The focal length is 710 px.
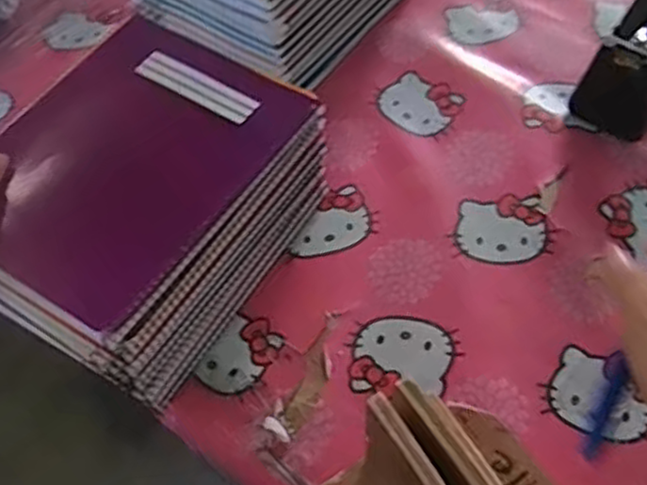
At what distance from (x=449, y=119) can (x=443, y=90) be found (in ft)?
0.12

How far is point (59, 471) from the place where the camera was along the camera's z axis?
1310 mm

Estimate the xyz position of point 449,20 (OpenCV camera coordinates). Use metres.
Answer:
(0.138, -0.243, 0.782)

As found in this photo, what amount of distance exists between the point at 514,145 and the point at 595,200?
94mm

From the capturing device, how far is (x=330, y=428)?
543 mm

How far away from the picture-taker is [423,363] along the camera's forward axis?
1.873 feet

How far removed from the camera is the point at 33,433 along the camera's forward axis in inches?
51.99

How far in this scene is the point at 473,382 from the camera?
559 mm

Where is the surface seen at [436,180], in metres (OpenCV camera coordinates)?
(0.107, -0.059, 0.673)

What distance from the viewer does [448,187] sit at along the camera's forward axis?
66.6 cm

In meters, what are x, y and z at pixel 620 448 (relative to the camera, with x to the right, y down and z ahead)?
(0.222, 0.154, 0.523)

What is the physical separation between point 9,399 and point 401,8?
1010 mm

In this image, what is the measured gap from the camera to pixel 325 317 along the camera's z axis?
59.6 cm

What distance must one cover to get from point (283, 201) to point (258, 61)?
0.551 feet

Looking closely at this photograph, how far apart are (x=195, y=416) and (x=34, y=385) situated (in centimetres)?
88.9

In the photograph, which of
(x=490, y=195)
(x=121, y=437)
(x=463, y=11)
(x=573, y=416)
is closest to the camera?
(x=573, y=416)

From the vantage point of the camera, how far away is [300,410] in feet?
1.82

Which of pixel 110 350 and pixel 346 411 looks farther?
pixel 346 411

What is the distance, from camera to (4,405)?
1.32 metres

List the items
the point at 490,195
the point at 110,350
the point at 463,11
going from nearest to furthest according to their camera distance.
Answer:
1. the point at 110,350
2. the point at 490,195
3. the point at 463,11

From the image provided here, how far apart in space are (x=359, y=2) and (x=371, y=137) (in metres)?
0.15

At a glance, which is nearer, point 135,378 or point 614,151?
point 135,378

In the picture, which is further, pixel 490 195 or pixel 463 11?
pixel 463 11
